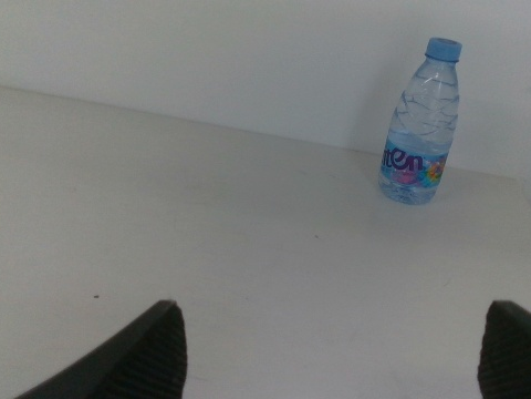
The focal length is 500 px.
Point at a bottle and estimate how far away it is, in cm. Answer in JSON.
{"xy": [423, 125], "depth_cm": 49.8}
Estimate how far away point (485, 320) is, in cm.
38.8
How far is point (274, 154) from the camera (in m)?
0.61
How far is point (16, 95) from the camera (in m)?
0.64
